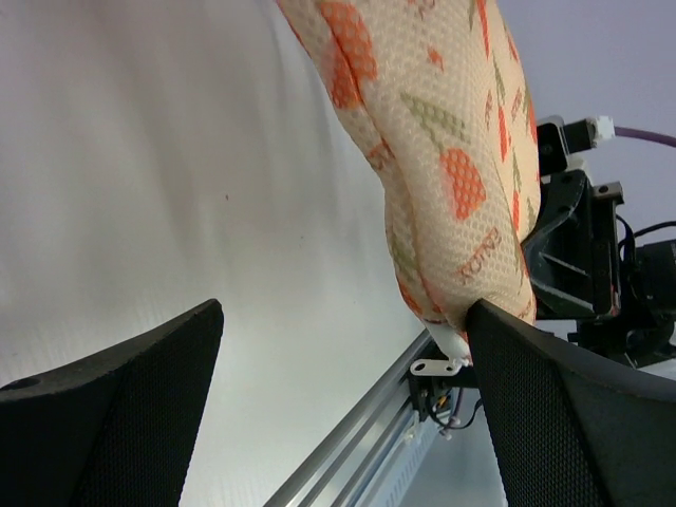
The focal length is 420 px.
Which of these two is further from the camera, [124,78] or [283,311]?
[283,311]

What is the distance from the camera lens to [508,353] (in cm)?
10.9

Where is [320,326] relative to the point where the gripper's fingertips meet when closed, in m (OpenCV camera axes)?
(-0.018, 0.042, 0.203)

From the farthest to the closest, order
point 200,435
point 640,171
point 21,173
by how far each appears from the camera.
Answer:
1. point 640,171
2. point 200,435
3. point 21,173

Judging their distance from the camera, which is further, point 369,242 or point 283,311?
point 369,242

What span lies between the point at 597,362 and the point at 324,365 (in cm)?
28.3

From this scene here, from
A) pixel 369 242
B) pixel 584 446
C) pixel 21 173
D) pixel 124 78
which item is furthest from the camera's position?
pixel 369 242

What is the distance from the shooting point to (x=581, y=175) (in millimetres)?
282

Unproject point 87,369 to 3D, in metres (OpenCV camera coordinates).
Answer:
(-0.054, 0.024, 0.085)

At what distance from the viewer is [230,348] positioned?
26.3 centimetres

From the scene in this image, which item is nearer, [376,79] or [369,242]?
[376,79]

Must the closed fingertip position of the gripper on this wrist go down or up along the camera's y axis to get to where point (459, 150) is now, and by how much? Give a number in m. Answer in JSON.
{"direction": "up", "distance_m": 0.050}

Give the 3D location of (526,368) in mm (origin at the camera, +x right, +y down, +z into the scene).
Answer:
(43, 27, 98)

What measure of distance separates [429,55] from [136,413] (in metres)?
0.12

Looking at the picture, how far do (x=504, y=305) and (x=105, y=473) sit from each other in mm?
127

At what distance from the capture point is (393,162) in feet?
0.38

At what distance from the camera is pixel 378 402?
0.43 meters

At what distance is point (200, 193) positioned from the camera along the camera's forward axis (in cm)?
25.2

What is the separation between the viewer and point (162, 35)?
23.7 centimetres

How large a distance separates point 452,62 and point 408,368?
43.3 centimetres

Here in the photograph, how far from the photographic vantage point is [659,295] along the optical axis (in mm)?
307

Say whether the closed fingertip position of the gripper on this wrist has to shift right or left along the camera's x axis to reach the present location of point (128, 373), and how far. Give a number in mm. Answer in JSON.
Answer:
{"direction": "left", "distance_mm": 44}

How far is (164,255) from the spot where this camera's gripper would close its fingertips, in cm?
12.6

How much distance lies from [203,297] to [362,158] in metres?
0.26

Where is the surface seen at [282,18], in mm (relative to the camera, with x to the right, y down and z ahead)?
(-51, -199, 344)

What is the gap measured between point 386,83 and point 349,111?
0.039 ft

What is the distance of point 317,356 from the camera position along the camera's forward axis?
1.130 feet
